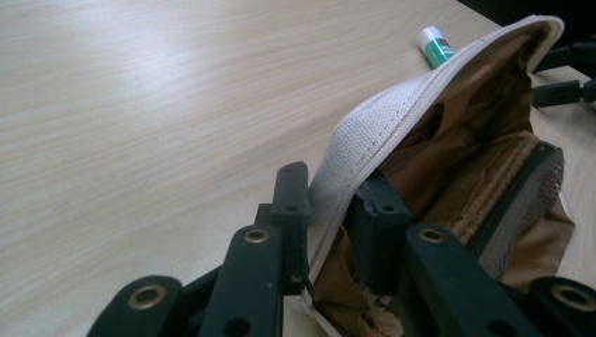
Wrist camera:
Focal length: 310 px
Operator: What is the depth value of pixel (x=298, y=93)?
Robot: That's 10.4 in.
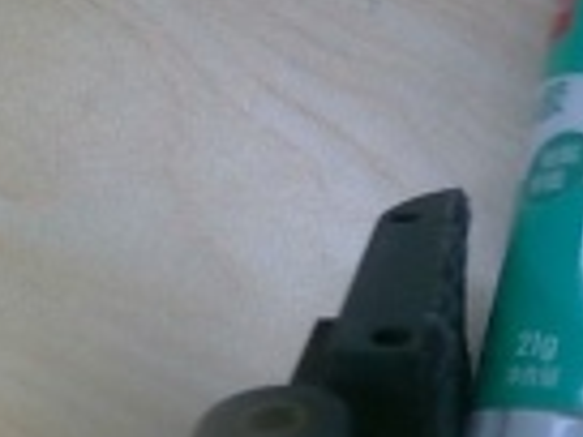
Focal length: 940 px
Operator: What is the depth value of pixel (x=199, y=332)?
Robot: That's 4.8 in.
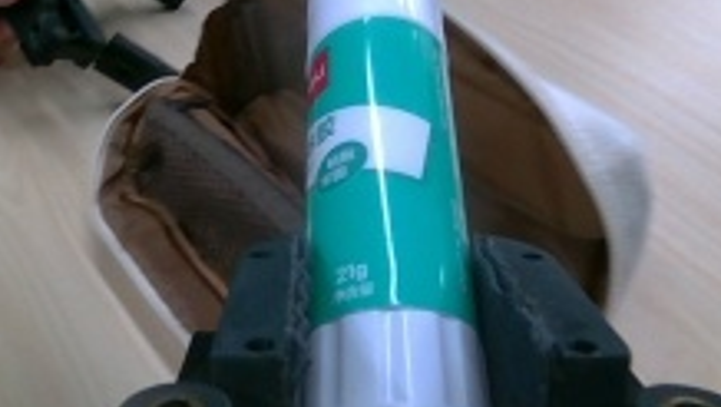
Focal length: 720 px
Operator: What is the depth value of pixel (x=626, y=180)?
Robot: That's 7.9 in.
